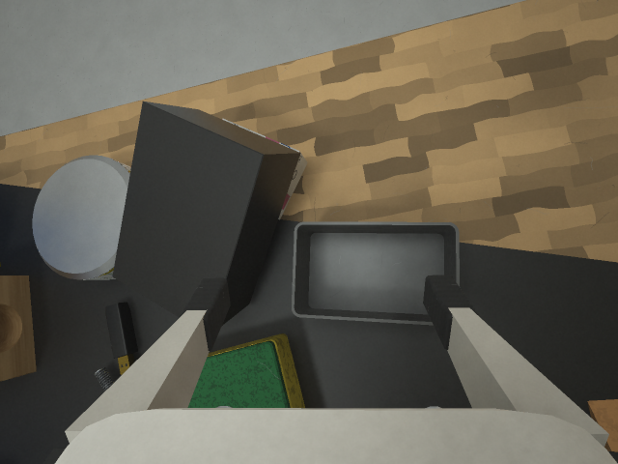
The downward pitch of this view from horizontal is 76°.
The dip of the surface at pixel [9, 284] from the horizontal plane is 90°.
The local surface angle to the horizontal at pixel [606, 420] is 35°.
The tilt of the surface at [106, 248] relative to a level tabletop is 0°.
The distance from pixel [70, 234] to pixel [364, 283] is 19.6 cm.
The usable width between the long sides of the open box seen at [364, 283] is 4.9 cm.
